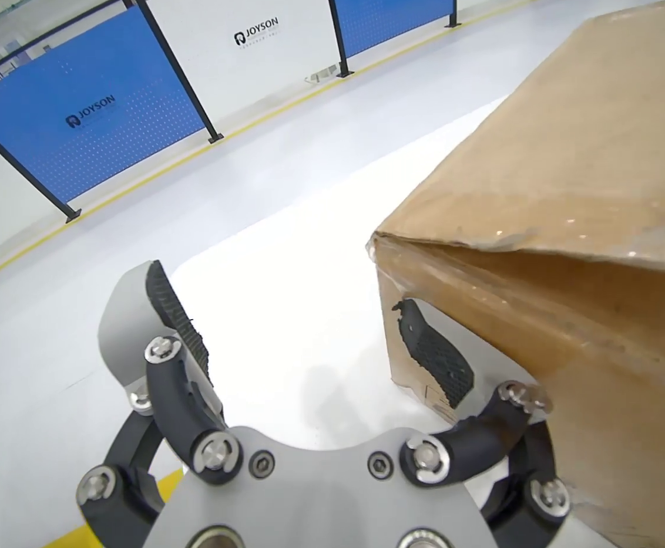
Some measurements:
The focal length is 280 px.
Query: Which one's further back, the point at column 249, row 327 or the barrier panels at column 90, row 119?
Result: The barrier panels at column 90, row 119.
Query: From where the camera sits, does the point at column 202, row 230 lie nearer than the point at column 60, row 219?
Result: Yep.
Query: Tell me the distance between the point at column 202, row 230 and the point at column 84, row 137.
Result: Approximately 1.42 metres.
Query: Can you tell if the point at column 228, row 169 is more than 1 metre away from the camera?
Result: Yep.
Query: At what distance from the camera does the point at column 120, row 193 appear?
Result: Approximately 2.20 metres.
Query: So how far is the barrier panels at column 90, row 119 from the point at column 228, row 169?
Result: Approximately 1.13 metres.
Query: Estimate the distance between the camera and the point at column 81, row 208.
Result: Approximately 2.19 metres.
